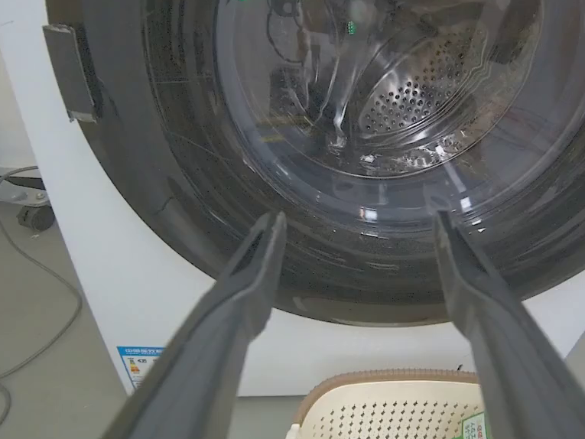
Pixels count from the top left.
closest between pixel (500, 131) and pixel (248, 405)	Pixel (500, 131)
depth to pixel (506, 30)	27 cm
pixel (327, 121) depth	34 cm
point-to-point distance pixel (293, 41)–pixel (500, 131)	21 cm
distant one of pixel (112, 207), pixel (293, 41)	Pixel (112, 207)
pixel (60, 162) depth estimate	34 cm
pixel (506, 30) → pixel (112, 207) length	37 cm
